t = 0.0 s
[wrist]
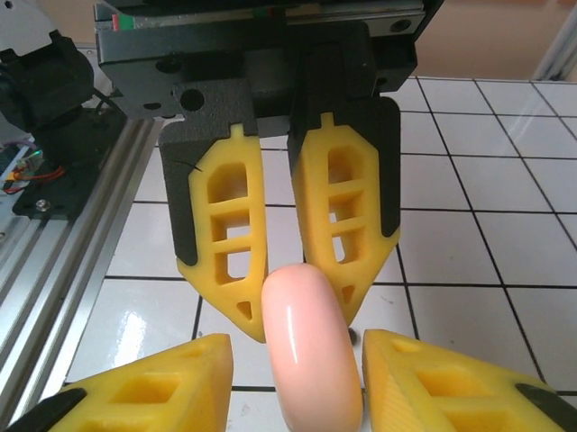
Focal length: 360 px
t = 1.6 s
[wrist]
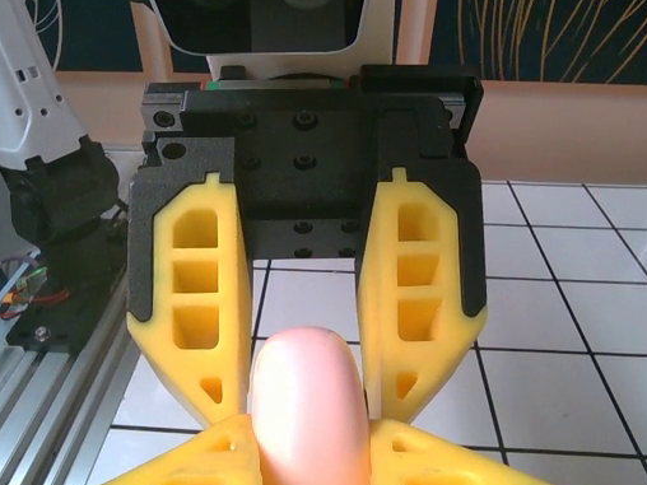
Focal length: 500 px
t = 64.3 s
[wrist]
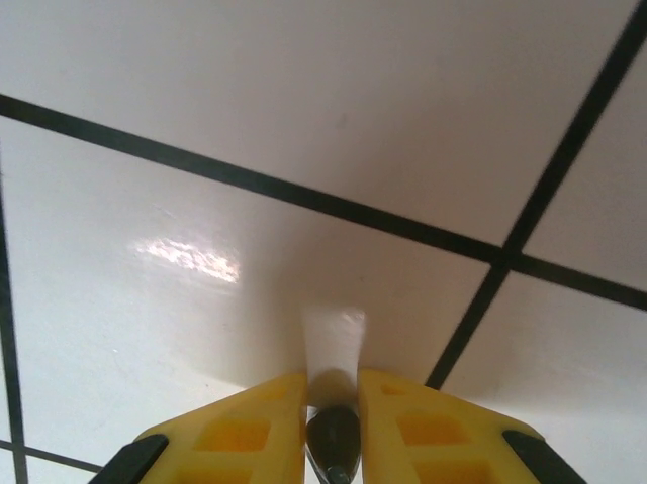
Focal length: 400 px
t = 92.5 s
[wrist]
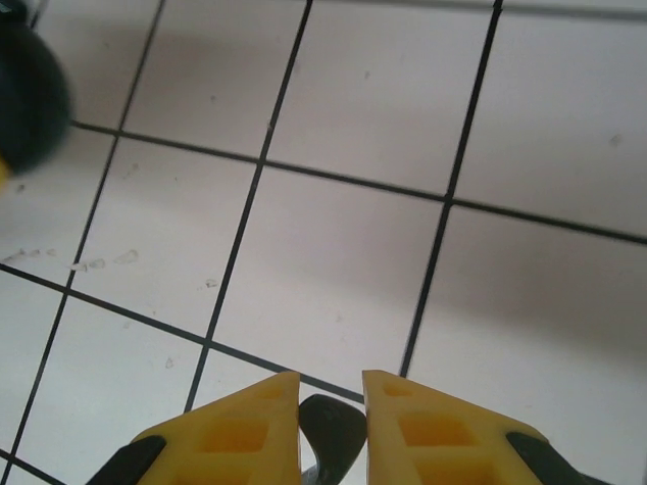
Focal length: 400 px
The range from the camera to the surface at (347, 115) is 21 cm.
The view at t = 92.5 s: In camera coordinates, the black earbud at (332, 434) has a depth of 9 cm.
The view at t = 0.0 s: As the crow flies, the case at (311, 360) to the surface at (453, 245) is 35 cm.
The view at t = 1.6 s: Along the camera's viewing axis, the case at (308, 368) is 8 cm out.
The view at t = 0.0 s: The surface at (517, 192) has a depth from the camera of 44 cm.
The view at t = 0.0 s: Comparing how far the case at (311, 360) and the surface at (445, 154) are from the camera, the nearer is the case at (311, 360).
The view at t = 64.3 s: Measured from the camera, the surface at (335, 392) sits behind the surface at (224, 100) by 3 cm.
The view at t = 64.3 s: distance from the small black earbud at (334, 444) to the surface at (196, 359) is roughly 4 cm
